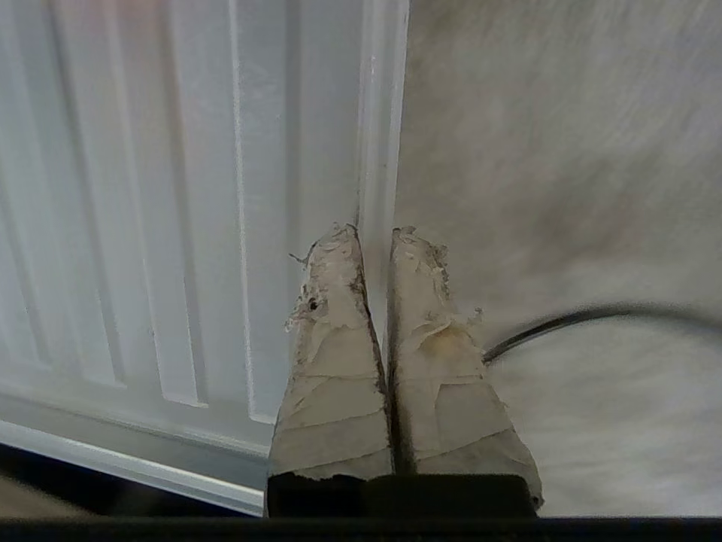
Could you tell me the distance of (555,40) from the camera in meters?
0.18

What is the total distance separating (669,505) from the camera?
1.208 ft

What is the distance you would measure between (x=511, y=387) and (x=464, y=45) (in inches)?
8.89

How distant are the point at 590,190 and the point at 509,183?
3.4 cm

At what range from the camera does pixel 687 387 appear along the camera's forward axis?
28.0cm

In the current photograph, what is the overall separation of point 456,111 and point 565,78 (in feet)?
0.14

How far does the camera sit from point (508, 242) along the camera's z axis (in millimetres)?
251

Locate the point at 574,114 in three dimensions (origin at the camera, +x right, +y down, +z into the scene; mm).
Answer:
(85, -62, 198)

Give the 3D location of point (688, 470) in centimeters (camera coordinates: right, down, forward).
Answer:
(21.8, 13.3, 33.3)

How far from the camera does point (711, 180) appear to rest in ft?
0.65

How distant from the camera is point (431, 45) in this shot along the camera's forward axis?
19.7 cm

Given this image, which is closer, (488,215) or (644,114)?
(644,114)

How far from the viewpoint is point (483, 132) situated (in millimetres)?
215

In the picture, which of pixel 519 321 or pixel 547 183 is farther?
pixel 519 321

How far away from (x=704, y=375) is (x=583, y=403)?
7.1 centimetres

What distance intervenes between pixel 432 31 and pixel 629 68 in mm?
74

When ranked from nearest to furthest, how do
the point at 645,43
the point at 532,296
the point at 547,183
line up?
the point at 645,43, the point at 547,183, the point at 532,296

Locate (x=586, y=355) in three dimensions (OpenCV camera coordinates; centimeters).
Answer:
(13.1, 4.9, 28.9)

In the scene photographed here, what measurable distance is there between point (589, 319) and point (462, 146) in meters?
0.12

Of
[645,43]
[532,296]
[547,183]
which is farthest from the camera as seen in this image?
[532,296]

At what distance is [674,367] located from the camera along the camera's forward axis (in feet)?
0.90

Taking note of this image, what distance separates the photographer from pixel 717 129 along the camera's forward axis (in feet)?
0.61

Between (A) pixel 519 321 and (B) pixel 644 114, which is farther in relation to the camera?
(A) pixel 519 321
